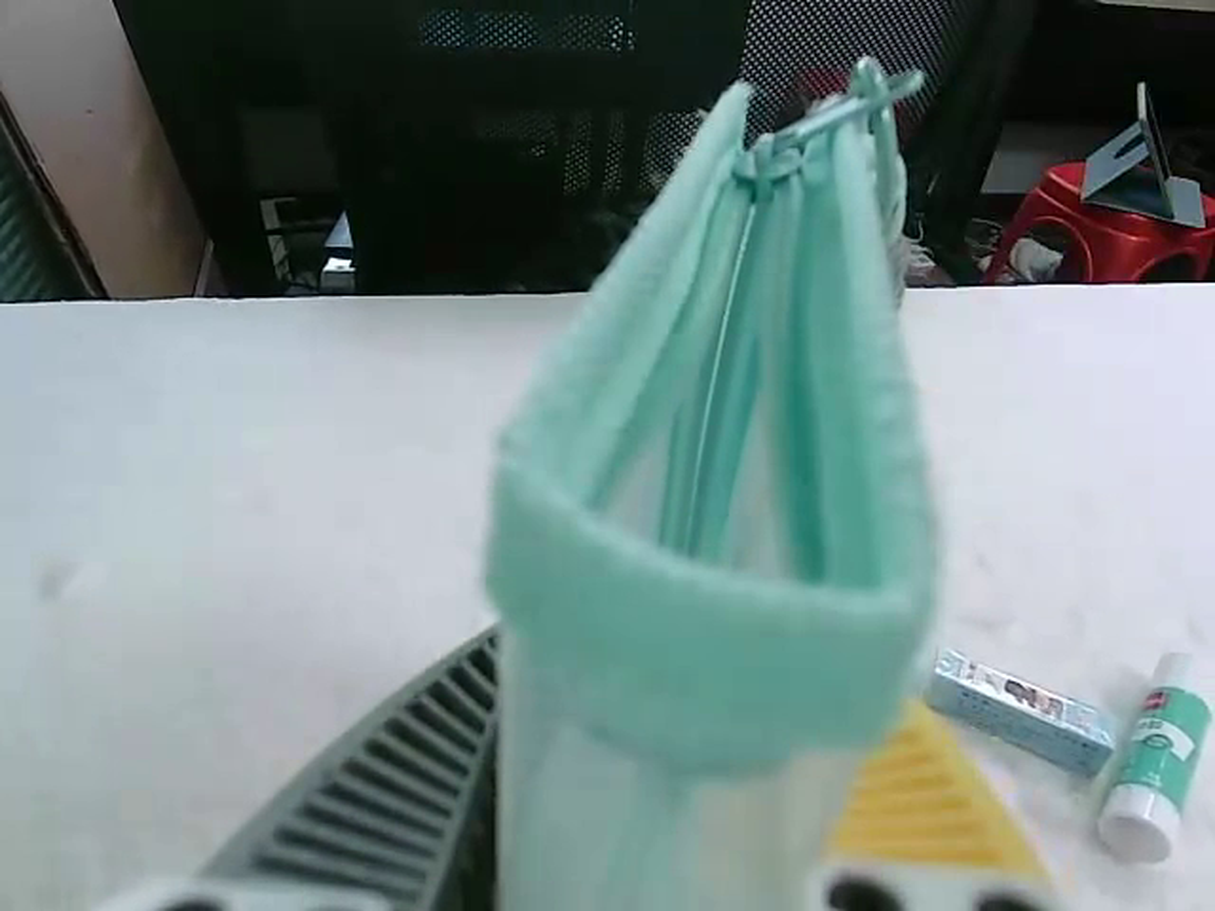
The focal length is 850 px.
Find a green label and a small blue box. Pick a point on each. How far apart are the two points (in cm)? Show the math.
Green label: pixel (1149, 756), depth ~ 26.4 cm
Small blue box: pixel (1020, 701), depth ~ 27.8 cm
Offset across the image ~ 3.6 cm
Depth offset = 27.8 - 26.4 = 1.4 cm
Distance = sqrt(offset across the image**2 + depth offset**2) = sqrt(3.6**2 + 1.4**2) = 3.9 cm
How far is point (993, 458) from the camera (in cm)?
39.8
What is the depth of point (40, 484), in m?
0.34
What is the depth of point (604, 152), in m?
0.58
